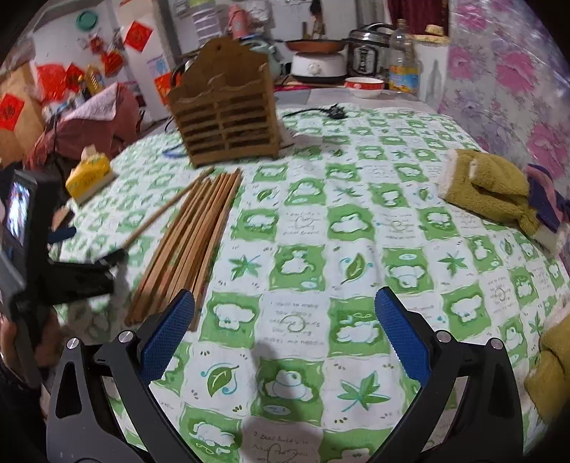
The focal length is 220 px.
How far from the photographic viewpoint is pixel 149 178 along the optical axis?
327mm

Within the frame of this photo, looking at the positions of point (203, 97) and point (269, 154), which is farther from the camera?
point (269, 154)

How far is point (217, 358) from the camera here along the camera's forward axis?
126mm

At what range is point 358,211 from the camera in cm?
20.6

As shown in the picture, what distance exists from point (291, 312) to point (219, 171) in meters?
0.233

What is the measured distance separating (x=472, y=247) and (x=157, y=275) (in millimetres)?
304

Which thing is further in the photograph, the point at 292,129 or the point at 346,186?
the point at 292,129

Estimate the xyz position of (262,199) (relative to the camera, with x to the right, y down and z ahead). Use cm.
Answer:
(-2.5, -3.1, 24.0)

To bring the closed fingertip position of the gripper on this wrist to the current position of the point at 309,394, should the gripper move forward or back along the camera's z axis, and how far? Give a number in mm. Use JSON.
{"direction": "back", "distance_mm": 26}

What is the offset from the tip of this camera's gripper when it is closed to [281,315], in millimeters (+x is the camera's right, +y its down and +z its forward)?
(-4, 25, 16)

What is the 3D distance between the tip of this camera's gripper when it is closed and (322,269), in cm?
4.7

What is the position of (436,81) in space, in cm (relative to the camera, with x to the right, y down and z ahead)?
(54.5, -52.8, 51.3)

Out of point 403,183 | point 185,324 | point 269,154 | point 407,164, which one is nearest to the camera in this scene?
point 185,324

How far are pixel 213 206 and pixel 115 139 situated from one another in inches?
77.23

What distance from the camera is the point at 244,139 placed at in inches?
11.42

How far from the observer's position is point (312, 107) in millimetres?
517

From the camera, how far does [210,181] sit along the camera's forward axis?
28.5 centimetres

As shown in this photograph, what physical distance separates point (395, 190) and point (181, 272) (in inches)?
9.31

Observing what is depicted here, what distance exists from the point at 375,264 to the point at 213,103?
273 mm

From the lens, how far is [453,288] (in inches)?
5.25

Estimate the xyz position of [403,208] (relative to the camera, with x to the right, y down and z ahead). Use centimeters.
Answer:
(12.2, -2.0, 20.2)

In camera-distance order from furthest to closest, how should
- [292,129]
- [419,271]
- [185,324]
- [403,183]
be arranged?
1. [292,129]
2. [403,183]
3. [419,271]
4. [185,324]

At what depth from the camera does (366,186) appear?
0.232 meters

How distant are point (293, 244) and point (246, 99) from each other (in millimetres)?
201

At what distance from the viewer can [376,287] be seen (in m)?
0.149

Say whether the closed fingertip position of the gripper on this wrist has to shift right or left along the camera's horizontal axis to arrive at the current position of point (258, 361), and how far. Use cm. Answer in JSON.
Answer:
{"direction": "left", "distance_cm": 1.8}
